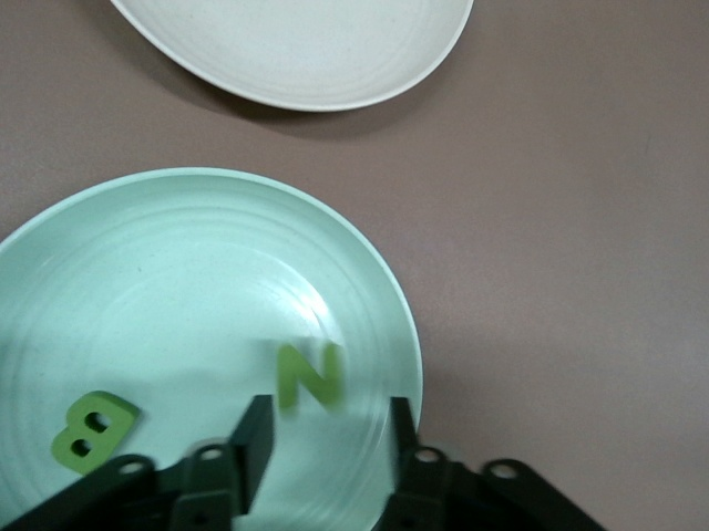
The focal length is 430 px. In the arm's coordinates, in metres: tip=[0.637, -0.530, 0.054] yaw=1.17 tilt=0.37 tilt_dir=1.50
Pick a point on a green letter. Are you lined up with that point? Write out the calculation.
Green letter: at (100, 419)
Going straight down, the gripper lands at: (301, 399)
Gap right in the image ~ -0.089 m
Gap up in the image ~ -0.001 m
Image right, in the arm's axes = (cos(yaw), sin(yaw)) = (cos(1.17), sin(1.17)) = (0.390, 0.921)
Image up, in the arm's axes = (-sin(yaw), cos(yaw)) = (-0.921, 0.390)
Move = gap right * image right + gap up * image up = -0.089 * (0.390, 0.921) + (-0.001) * (-0.921, 0.390) = (-0.034, -0.082) m
Goal = tip + move = (0.637, -0.530) + (-0.034, -0.082) = (0.603, -0.612) m
Length of the move = sqrt((-0.034)**2 + (-0.082)**2) = 0.089 m
Lined up (within 0.02 m)? 0.089 >= 0.02, so no
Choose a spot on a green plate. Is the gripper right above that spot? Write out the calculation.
Green plate: at (156, 290)
Going straight down, the gripper lands at: (301, 399)
Gap right in the image ~ -0.066 m
Gap up in the image ~ 0.056 m
Image right, in the arm's axes = (cos(yaw), sin(yaw)) = (cos(1.17), sin(1.17)) = (0.390, 0.921)
Image up, in the arm's axes = (-sin(yaw), cos(yaw)) = (-0.921, 0.390)
Move = gap right * image right + gap up * image up = -0.066 * (0.390, 0.921) + 0.056 * (-0.921, 0.390) = (-0.077, -0.039) m
Goal = tip + move = (0.637, -0.530) + (-0.077, -0.039) = (0.560, -0.569) m
Length of the move = sqrt((-0.077)**2 + (-0.039)**2) = 0.086 m
Lined up (within 0.02 m)? 0.086 >= 0.02, so no
